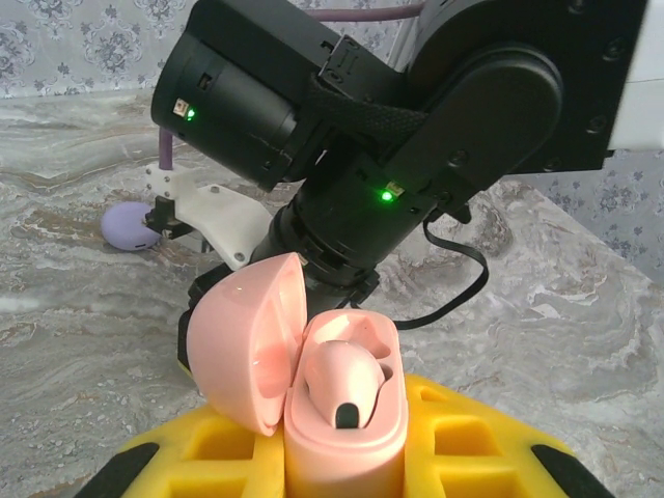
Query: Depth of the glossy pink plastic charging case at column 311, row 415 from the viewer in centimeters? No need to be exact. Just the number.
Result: 6
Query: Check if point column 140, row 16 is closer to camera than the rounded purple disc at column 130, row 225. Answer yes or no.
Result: no
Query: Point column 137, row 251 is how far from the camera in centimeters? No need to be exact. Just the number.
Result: 35
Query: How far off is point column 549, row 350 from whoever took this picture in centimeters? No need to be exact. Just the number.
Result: 42
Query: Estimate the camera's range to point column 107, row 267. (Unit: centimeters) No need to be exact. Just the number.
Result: 33
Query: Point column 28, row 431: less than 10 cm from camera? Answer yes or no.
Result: no
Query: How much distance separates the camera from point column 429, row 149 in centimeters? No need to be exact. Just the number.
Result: 14
